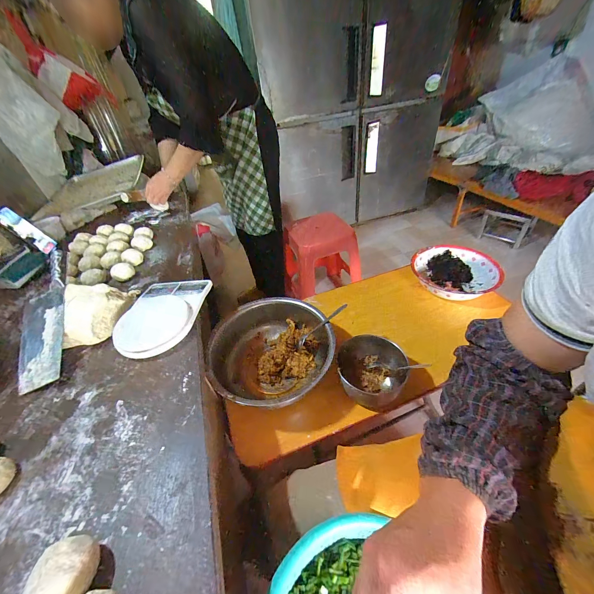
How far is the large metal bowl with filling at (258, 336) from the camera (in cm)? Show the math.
Endpoints: (205, 352), (335, 352)
Actual span ~ 29.8 cm
Span in pixels = 335 - 205 = 130 px
Focal length ~ 270 px
Depth = focal length * actual span / span in pixels = 270 * 29.8 / 130 = 61.9 cm
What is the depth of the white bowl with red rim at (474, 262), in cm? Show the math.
Endpoints: (413, 272), (504, 272)
Actual span ~ 26.7 cm
Span in pixels = 504 - 413 = 91 px
Depth = focal length * actual span / span in pixels = 270 * 26.7 / 91 = 79.2 cm
